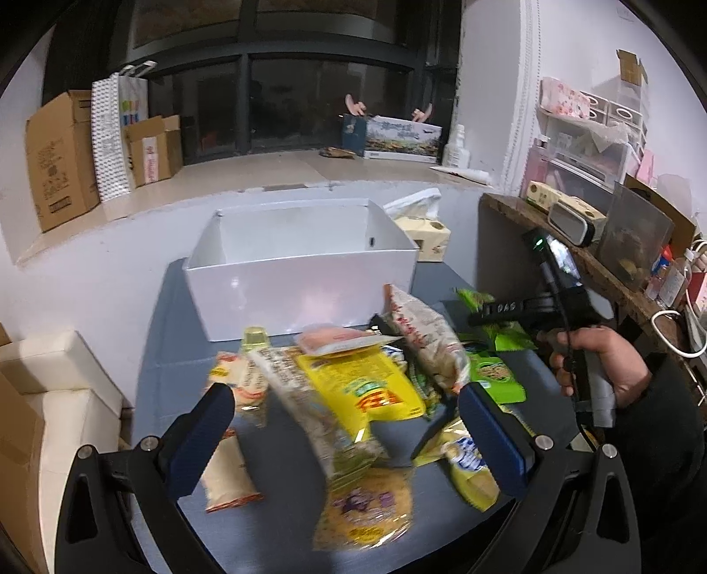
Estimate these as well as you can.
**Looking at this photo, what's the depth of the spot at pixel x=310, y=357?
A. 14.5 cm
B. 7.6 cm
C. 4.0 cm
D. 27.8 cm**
D

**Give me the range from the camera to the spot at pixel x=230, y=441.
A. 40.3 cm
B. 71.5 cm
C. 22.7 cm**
C

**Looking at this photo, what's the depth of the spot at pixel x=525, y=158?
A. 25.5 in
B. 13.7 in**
A

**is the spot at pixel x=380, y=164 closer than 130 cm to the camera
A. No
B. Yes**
B

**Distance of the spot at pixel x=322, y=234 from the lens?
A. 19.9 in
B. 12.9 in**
A

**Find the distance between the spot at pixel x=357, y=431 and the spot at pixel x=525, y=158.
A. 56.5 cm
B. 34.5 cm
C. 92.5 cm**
C

